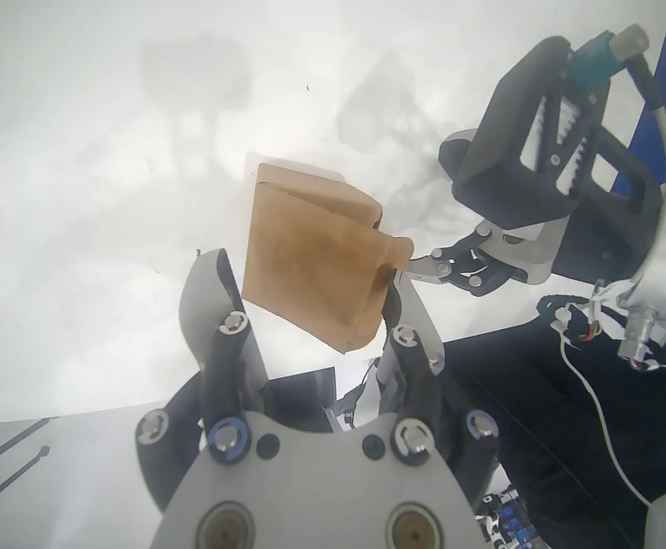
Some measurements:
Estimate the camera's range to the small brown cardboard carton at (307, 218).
The small brown cardboard carton at (307, 218) sits about 12.9 centimeters away.
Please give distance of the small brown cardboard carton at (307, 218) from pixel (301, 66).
~13.1 centimeters
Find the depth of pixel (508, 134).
It's 7.6 centimeters away.
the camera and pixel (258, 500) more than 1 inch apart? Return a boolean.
True
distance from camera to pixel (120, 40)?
It's about 14.5 centimeters away.
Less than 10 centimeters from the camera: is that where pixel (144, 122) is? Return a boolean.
False
